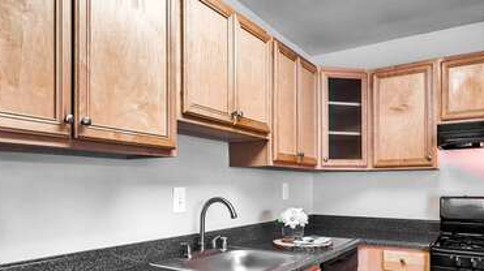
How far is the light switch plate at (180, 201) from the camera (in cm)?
202.5
